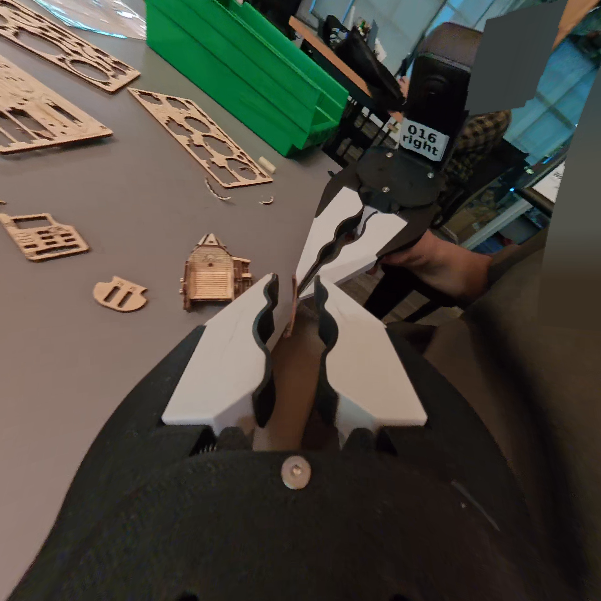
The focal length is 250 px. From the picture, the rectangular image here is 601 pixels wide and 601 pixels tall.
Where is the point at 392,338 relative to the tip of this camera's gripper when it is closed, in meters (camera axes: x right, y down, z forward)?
(0.032, 0.028, -0.064)

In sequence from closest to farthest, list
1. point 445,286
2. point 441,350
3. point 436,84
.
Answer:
point 436,84, point 441,350, point 445,286

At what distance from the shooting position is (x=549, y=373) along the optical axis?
156mm

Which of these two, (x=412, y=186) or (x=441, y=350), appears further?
(x=441, y=350)

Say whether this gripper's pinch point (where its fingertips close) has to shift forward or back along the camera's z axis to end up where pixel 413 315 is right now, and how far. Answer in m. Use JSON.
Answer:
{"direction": "forward", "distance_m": 0.649}

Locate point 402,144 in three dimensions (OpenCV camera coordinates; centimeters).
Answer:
(8.8, -13.5, 21.8)

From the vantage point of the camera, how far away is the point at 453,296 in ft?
1.164

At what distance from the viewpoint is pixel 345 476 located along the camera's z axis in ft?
0.162

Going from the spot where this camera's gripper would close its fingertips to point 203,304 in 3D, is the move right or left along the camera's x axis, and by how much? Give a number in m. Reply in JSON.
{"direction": "left", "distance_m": 0.071}

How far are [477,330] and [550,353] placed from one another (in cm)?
7.4

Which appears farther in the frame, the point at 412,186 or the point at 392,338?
the point at 412,186

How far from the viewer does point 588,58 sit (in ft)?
13.195

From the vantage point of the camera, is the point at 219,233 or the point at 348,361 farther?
the point at 219,233

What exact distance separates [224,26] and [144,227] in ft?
1.083

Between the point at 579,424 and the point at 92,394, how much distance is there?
24.7 centimetres

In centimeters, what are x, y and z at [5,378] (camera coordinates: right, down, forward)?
(-13.2, 3.5, 11.3)

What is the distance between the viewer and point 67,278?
0.148 meters

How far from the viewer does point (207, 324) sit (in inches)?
3.73

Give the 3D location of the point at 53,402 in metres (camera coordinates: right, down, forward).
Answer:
(-0.114, 0.047, 0.116)

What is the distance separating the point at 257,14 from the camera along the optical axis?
463 mm

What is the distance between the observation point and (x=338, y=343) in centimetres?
8.7

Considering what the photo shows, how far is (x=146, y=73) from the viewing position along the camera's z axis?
0.334 meters

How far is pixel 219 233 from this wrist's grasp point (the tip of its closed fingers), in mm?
121

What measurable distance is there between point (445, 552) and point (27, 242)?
0.725 ft

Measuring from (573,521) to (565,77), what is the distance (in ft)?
23.336

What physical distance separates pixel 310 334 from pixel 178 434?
0.170 meters

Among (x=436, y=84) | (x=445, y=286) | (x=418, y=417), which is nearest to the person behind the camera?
(x=418, y=417)
